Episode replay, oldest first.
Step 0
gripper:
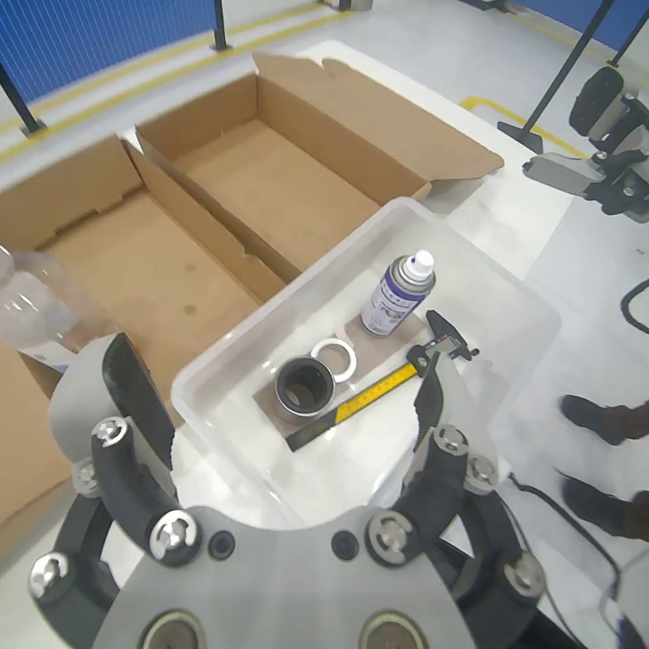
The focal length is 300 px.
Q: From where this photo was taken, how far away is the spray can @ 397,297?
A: Looks like 26.5 centimeters.
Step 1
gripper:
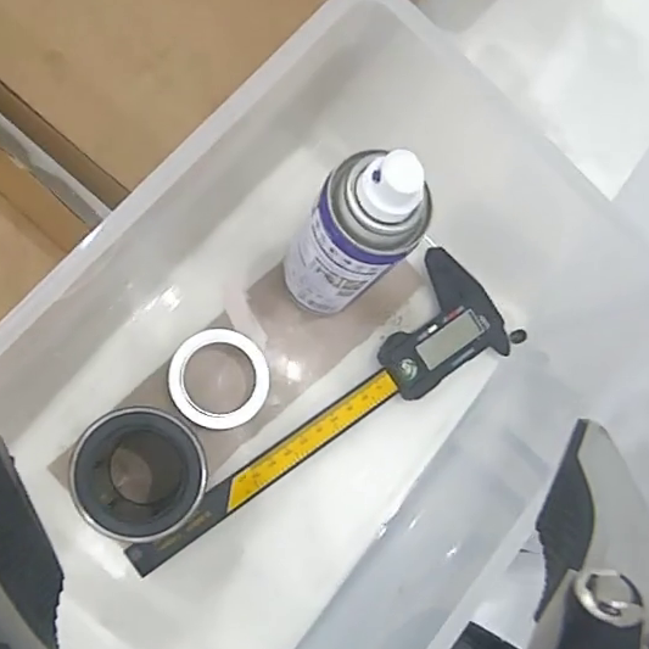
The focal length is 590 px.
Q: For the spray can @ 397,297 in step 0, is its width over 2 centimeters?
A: Yep.
